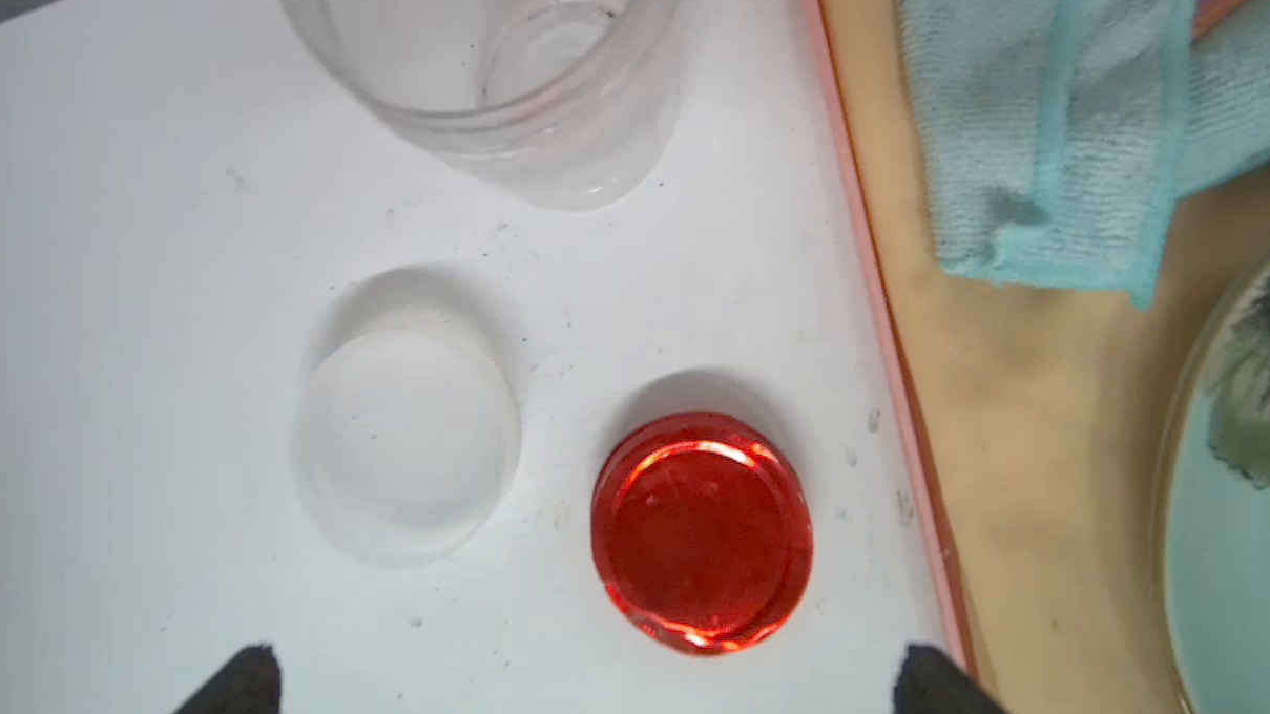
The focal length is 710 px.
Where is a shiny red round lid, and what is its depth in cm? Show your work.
Position in the image: (701, 517)
Opposite edges: (595, 558), (806, 509)
Apparent span = sqrt((806 - 595)^2 + (558 - 509)^2) = 217 px
Actual span: about 6.1 cm
Distance from the camera = focal length * actual span / apparent span = 710 * 6.1 / 217 = 20.0 cm
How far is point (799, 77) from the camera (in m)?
0.21
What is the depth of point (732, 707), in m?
0.21
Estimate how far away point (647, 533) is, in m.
0.20
